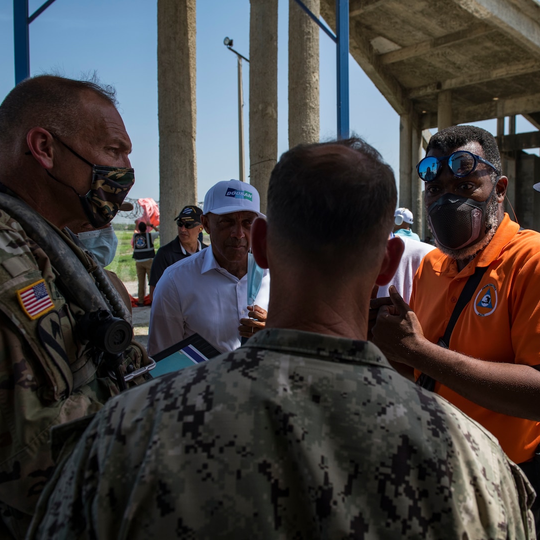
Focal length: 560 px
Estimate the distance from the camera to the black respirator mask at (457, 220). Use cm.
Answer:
Relative to the camera, the black respirator mask at (457, 220) sits at a depth of 101.8 centimetres.
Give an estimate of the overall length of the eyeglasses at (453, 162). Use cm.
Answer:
The true length of the eyeglasses at (453, 162), not its pixel size, is 14.3 centimetres.
